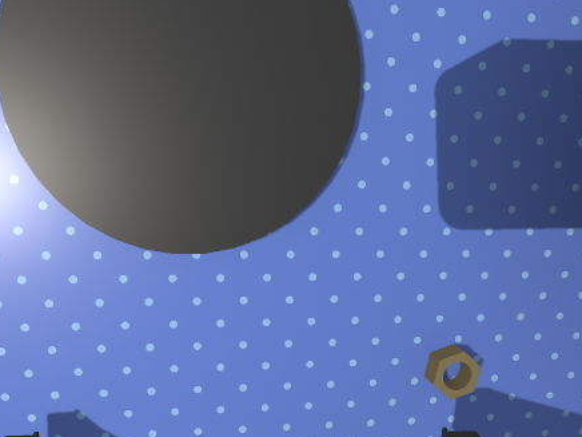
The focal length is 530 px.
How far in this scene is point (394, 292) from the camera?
5.94 inches

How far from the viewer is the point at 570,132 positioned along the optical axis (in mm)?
155

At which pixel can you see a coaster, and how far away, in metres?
(178,72), 0.132 metres

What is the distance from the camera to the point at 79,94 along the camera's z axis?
0.421ft

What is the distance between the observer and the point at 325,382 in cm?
15.0

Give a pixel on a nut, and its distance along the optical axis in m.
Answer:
(459,380), 0.154 m

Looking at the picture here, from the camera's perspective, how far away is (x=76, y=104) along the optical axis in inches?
5.06
